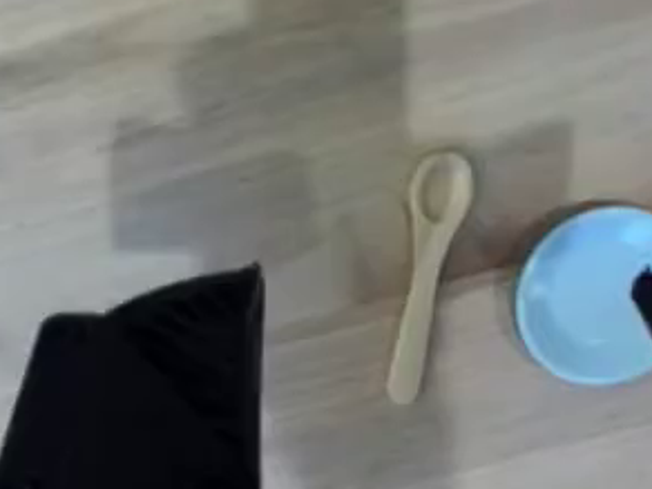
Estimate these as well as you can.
sensor-to-wooden spoon seen at (425, 275) distance (mm): 345
distance camera to the point at (193, 126) (mm): 321
the point at (568, 137) to the wooden spoon seen at (425, 275) dist (mm): 82
real distance the point at (380, 159) to the light blue plate seen at (599, 295) (mm): 113
viewer distance to the light blue plate seen at (599, 295) (mm): 359
the point at (188, 117) depth (mm): 320
range to the point at (568, 137) (mm): 344
the point at (271, 32) camera distance (mm): 317
